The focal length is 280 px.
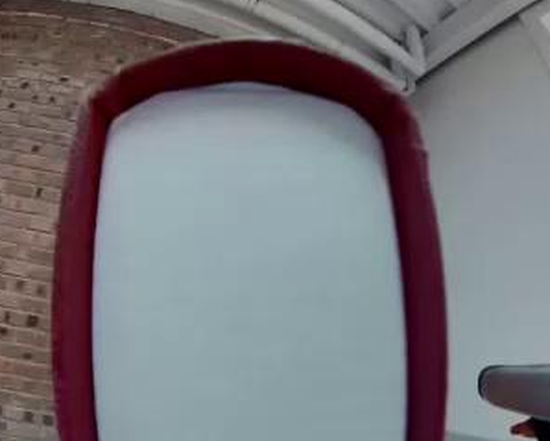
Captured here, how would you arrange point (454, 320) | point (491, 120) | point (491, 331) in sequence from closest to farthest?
point (491, 331) < point (454, 320) < point (491, 120)

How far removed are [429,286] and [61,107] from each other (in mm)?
1397

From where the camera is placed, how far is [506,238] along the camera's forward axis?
1.30m

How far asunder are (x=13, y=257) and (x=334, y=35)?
1.86 meters

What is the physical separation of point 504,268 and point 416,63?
1.22m

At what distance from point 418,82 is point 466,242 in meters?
1.37

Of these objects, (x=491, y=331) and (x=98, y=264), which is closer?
(x=98, y=264)

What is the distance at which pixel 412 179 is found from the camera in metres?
0.07

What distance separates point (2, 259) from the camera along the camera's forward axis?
732mm

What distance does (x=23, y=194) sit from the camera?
827 millimetres

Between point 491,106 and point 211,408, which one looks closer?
point 211,408

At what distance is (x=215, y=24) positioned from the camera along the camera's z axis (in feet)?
4.67

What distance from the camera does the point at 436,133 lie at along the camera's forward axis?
6.039 ft

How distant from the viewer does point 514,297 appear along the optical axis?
1165 millimetres

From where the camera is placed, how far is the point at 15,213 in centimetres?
79.7

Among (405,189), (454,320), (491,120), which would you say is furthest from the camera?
(491,120)

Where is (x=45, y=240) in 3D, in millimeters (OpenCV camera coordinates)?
(-824, 40, 824)

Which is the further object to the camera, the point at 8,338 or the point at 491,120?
the point at 491,120

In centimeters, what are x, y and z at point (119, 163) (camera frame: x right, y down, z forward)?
(-3.4, -1.4, 5.8)

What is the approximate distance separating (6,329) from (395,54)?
2180 mm

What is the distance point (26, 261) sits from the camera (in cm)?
77.3

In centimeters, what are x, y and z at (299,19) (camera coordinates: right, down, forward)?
(14.1, -107.0, 137.3)
